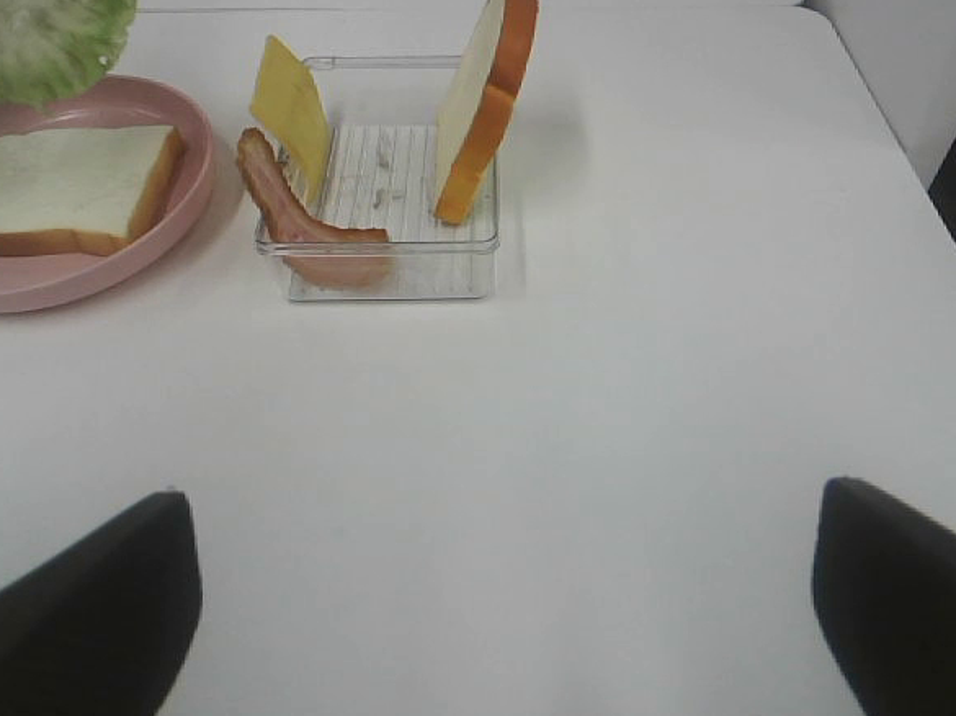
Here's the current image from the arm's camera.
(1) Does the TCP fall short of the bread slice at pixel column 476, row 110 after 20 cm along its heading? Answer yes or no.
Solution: Yes
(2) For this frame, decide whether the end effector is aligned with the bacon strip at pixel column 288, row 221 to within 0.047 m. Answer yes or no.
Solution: No
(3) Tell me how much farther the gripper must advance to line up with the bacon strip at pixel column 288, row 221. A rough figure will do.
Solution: About 14 in
